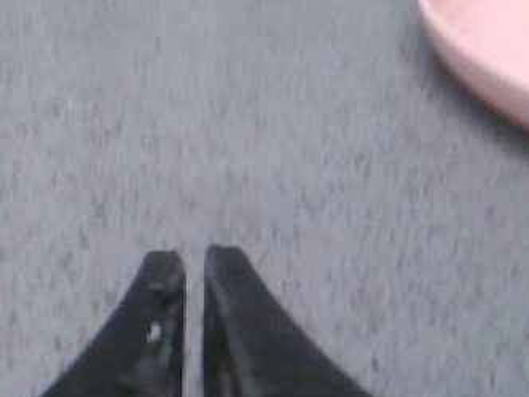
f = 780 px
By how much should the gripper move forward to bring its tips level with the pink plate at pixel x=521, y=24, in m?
That'd be 0.239 metres.
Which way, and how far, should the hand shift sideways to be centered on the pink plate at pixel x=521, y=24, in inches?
I'd say 5.8 inches to the right.
